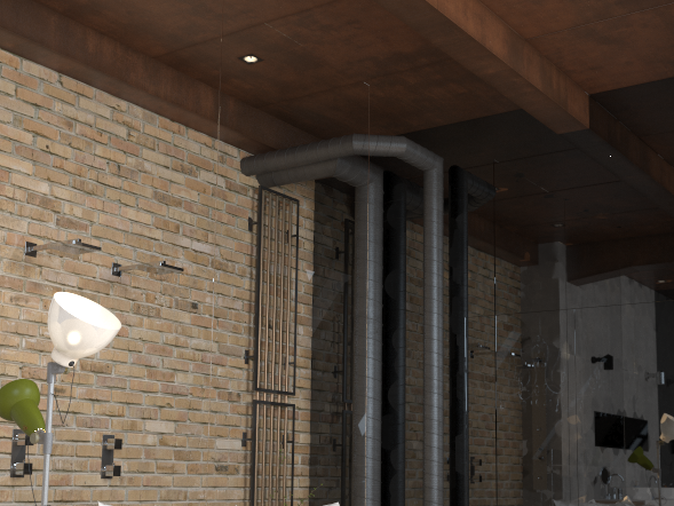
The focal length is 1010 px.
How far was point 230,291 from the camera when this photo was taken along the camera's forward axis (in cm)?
509

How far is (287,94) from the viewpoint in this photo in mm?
5697

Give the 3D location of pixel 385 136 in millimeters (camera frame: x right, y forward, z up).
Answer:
(302, 6511, 731)

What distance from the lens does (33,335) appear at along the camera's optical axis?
403 cm

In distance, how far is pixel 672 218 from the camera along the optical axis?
20.1ft

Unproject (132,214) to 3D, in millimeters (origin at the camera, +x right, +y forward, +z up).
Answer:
(-925, 4572, 173)

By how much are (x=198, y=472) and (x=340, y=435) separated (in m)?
1.22

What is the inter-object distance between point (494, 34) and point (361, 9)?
72cm

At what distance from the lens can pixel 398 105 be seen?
6.79 metres

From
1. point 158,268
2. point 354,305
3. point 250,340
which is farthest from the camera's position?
point 354,305

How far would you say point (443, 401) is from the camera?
6562mm

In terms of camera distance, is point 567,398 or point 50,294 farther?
point 567,398

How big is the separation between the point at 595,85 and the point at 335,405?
8.46ft

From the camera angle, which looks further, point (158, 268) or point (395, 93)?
point (395, 93)

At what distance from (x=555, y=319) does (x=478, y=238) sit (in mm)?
787

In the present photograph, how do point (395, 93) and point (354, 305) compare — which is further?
point (395, 93)

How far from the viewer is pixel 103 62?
4.54 metres

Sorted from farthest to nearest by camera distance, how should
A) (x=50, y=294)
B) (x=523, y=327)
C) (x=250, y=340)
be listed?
(x=523, y=327), (x=250, y=340), (x=50, y=294)

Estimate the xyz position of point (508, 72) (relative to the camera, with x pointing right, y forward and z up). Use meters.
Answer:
(0.94, 5.67, 0.98)

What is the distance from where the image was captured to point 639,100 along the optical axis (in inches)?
251

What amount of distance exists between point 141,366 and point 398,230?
3064 mm

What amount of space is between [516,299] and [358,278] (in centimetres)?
114

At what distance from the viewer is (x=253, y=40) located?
5485 mm
